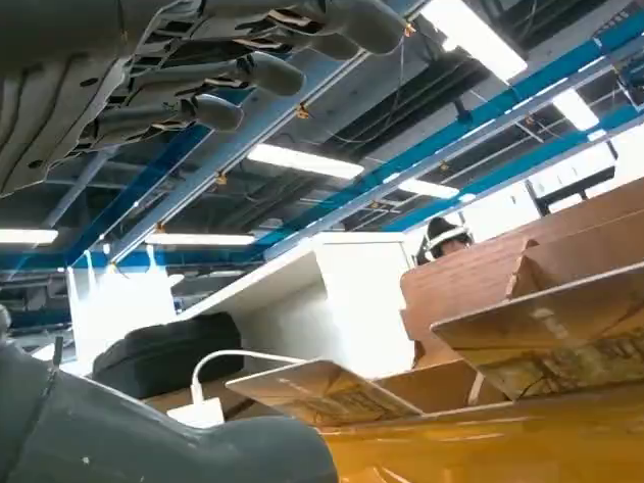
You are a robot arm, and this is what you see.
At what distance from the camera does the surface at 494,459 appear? 13.7 cm
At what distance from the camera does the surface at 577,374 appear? 11.8 cm
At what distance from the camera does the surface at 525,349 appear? 11.3 cm
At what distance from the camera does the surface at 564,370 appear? 11.7 cm
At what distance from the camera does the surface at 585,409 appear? 12.0 cm
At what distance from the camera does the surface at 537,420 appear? 12.9 cm
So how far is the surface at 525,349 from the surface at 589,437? 3.2 cm
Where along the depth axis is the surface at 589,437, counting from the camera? 11.9 cm
